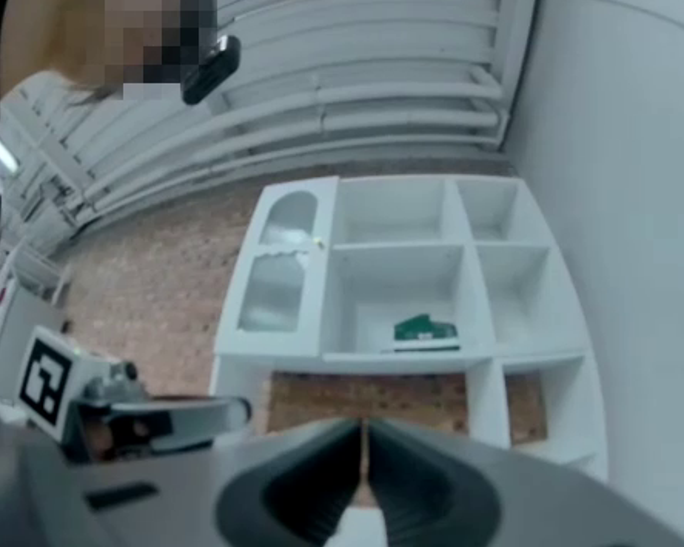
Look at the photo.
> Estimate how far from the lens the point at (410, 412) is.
0.664 meters.
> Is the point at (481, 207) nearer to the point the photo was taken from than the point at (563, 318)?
No.
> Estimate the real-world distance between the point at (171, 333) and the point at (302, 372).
0.745 meters.
